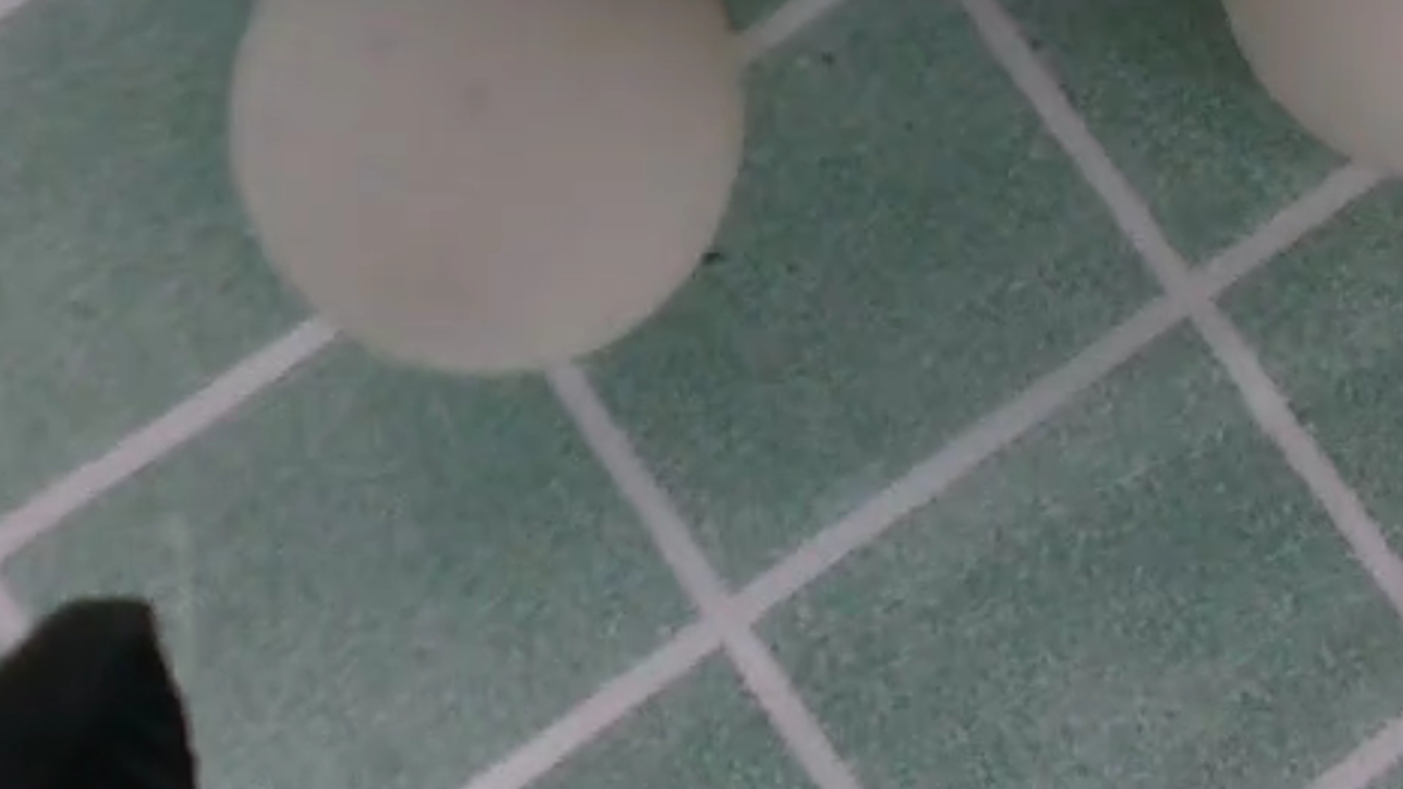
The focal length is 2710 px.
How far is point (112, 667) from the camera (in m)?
0.107
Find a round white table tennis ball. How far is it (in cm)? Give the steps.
Location: (483, 58)
Opposite edges: (233, 117), (742, 117)
Size in pixels = 742 - 233 = 509 px
Real size ≈ 3.9 cm
Depth = focal length · real size / size in pixels = 2710 · 3.9 / 509 = 20.8 cm
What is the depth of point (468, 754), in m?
0.220
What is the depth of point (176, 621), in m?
0.221
